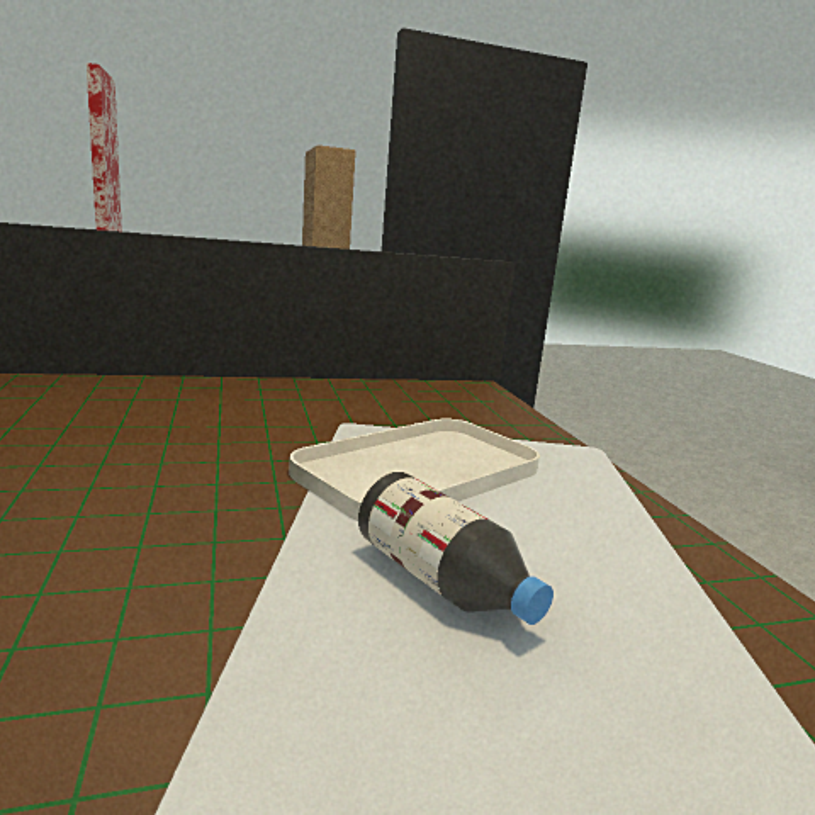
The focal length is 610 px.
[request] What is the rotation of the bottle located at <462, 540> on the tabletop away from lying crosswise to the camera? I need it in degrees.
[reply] 50
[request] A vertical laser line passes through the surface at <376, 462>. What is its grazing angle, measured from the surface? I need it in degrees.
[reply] 90
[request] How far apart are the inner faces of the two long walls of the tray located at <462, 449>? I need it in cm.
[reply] 16.0
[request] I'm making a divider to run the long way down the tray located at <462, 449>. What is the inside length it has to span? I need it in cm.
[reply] 27.2
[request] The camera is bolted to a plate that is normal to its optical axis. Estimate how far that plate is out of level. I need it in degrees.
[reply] 73
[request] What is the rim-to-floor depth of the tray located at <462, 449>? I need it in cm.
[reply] 1.7
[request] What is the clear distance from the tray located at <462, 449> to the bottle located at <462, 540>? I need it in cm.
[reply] 2.3
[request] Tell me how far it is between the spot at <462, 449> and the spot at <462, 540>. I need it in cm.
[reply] 34.8
